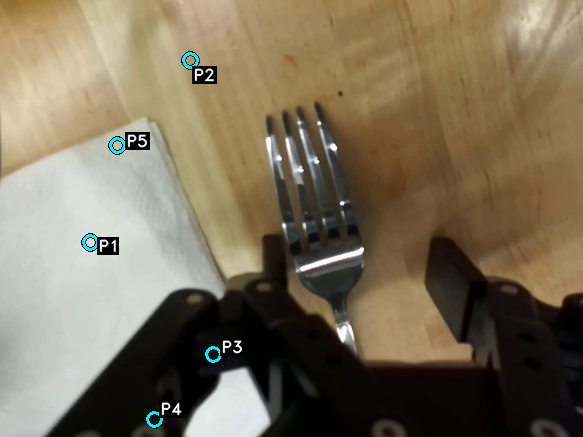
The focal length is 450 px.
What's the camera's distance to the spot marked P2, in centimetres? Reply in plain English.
That's 15.8 centimetres.
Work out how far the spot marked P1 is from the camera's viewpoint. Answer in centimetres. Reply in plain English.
Maybe 17.6 centimetres.
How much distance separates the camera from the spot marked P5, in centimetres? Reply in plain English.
Approximately 16.5 centimetres.
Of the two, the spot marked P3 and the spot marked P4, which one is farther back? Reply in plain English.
I think the spot marked P3.
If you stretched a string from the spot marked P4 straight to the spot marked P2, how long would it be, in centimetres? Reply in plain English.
Roughly 12.2 centimetres in a straight line.
